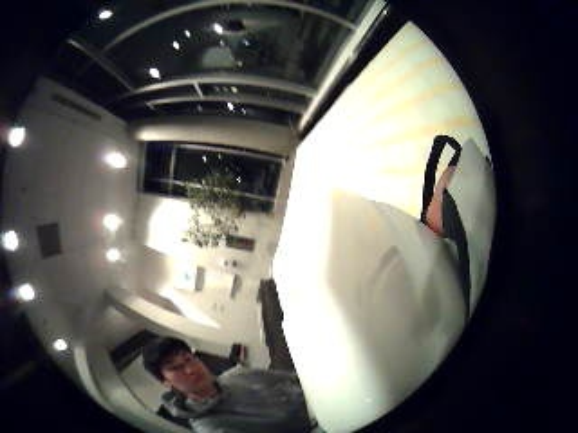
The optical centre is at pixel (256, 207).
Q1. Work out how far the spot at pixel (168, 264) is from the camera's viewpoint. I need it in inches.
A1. 129.1 inches

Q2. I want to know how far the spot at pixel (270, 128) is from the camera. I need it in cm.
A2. 222.8 centimeters

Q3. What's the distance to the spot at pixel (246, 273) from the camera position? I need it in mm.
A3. 3114 millimeters

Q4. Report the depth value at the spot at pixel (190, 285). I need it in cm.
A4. 326.2 centimeters

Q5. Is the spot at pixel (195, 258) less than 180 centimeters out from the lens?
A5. nope

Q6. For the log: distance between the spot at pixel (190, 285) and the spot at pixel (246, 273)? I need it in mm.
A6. 1663 millimeters

